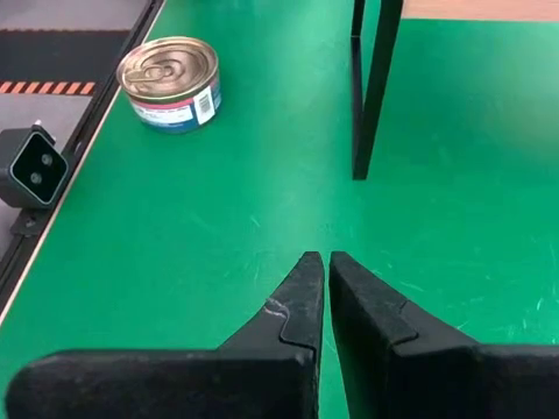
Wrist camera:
- the spot at pixel (54, 40) depth: 1913 millimetres
- the spot at pixel (503, 58) ↔ the spot at pixel (405, 279) distance: 289 millimetres
- the spot at pixel (405, 279) distance from viewpoint: 256 millimetres
